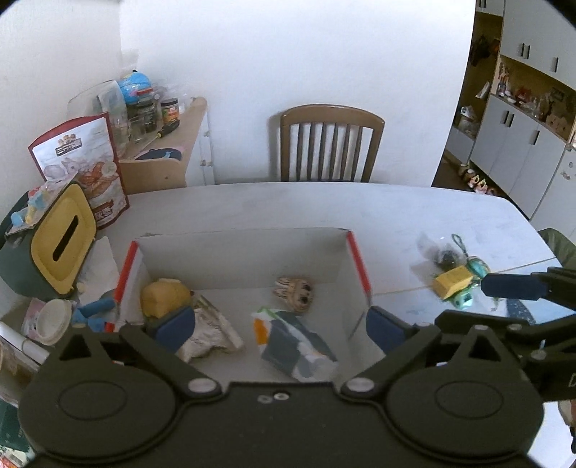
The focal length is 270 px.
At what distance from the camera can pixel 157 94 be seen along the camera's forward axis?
2.445 feet

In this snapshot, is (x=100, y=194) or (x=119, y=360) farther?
(x=100, y=194)

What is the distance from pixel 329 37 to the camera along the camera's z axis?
75.9 cm

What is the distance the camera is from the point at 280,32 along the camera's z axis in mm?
730

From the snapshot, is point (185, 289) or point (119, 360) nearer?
point (119, 360)

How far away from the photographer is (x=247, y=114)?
95.3 centimetres

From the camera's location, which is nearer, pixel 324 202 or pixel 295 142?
pixel 324 202

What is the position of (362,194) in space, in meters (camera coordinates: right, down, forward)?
(0.166, -0.102, 0.551)

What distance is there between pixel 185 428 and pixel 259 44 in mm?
1025

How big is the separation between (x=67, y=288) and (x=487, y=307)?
2.272 ft

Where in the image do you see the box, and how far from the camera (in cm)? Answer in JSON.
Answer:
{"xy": [237, 259], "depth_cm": 34.4}

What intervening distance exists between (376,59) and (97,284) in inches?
44.97

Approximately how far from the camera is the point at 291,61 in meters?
0.820

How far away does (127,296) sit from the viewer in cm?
25.5

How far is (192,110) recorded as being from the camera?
33.51 inches

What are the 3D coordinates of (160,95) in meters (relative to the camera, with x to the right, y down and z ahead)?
(-0.434, -0.516, 0.765)

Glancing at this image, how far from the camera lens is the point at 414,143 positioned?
44.95 inches

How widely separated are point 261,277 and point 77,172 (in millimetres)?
376
